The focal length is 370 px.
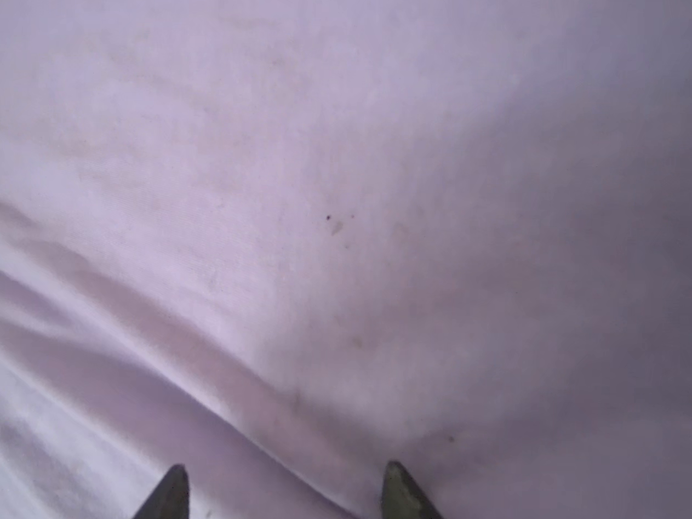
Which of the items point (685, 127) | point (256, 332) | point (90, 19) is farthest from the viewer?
point (90, 19)

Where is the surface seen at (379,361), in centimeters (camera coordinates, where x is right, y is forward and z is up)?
(0.8, 10.2, -2.6)

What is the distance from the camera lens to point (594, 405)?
89 mm

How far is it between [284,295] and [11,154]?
0.531 ft

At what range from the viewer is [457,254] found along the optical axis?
96mm

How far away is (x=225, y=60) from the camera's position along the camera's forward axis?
0.115m

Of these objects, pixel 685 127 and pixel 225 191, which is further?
pixel 225 191

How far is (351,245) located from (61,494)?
0.526ft

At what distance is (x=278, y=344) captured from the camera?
0.109 meters

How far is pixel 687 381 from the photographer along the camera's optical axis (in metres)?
0.084

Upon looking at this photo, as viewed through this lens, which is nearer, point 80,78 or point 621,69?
point 621,69

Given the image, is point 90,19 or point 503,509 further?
point 90,19

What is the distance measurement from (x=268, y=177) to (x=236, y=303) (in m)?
0.038

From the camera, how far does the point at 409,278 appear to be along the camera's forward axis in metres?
0.099

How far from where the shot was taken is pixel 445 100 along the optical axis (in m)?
0.095

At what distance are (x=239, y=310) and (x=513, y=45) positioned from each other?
3.70 inches

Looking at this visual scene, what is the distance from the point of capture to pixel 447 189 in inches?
3.75

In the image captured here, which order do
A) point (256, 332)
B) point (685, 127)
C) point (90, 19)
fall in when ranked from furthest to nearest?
point (90, 19) → point (256, 332) → point (685, 127)

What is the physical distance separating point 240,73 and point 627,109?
0.316 ft

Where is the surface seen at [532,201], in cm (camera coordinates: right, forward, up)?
(4.0, 9.0, 1.2)

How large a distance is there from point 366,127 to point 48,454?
0.586ft

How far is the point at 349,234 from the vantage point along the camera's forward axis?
10.2 centimetres

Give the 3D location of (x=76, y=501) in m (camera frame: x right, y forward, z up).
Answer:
(-0.112, 0.134, -0.095)
